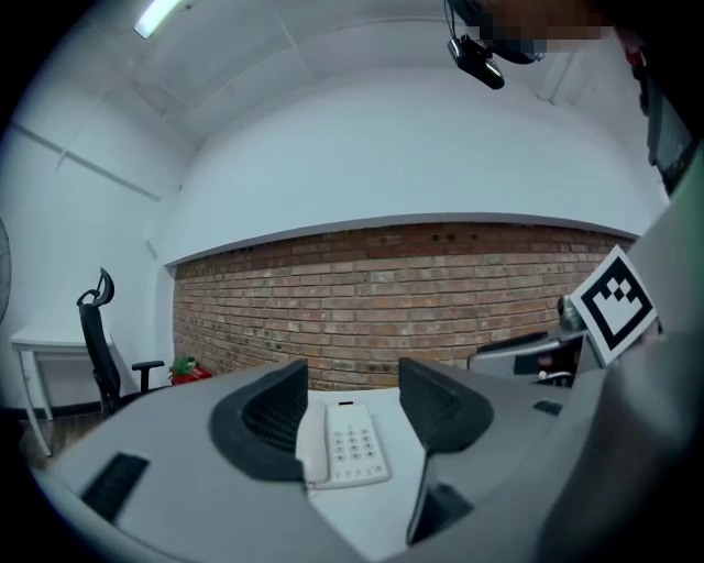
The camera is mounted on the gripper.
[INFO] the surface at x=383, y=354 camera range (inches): 26.7
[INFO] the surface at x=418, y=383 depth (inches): 2.9
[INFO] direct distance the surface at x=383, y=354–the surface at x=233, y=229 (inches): 41.3
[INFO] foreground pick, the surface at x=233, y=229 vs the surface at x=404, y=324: surface at x=404, y=324
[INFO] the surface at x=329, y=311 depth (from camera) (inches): 30.2
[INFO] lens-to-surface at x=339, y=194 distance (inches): 27.1
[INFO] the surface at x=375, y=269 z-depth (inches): 29.4
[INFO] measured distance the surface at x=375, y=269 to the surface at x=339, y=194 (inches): 14.9
